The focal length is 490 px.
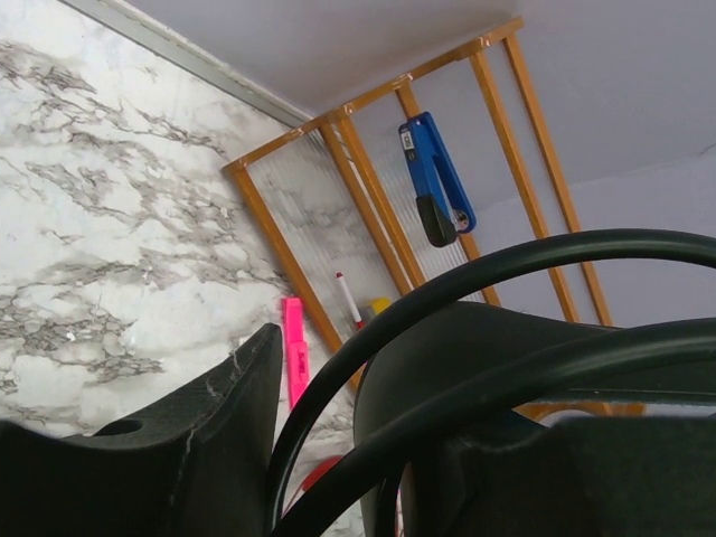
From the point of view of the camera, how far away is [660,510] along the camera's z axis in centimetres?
3.1

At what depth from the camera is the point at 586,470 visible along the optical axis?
33mm

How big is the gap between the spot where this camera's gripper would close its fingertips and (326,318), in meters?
0.473

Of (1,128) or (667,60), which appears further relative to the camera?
(667,60)

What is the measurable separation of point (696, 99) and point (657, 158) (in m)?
0.158

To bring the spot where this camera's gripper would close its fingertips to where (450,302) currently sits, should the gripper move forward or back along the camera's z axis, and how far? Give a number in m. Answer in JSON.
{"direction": "back", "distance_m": 0.053}

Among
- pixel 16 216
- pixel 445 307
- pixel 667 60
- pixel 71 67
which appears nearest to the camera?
pixel 445 307

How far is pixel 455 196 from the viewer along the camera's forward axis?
1.894ft

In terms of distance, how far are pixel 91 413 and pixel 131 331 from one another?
0.079m

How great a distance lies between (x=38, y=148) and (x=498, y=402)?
0.483 meters

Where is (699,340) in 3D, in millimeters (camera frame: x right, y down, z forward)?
(48, 10, 66)

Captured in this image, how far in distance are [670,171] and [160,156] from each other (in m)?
0.733

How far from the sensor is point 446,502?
62mm

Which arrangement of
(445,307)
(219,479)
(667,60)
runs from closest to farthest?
1. (219,479)
2. (445,307)
3. (667,60)

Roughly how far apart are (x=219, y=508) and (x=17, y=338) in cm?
41.1

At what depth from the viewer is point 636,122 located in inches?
25.37

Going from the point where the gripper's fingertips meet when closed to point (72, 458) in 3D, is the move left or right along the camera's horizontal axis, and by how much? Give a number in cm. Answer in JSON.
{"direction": "left", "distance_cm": 2.0}

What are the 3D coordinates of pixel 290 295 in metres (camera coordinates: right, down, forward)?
(-0.084, 0.034, 0.607)

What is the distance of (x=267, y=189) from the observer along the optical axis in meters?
0.602

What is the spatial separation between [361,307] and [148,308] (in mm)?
295

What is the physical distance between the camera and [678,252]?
0.086 meters

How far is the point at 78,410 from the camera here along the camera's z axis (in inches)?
16.55

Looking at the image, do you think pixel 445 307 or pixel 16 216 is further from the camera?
pixel 16 216

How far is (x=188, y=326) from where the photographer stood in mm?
505

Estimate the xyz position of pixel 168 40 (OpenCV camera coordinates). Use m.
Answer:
(-0.209, -0.251, 0.535)

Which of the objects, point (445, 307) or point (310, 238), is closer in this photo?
point (445, 307)

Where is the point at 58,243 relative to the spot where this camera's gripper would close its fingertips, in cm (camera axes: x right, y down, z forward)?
(-25.9, -4.3, 27.8)
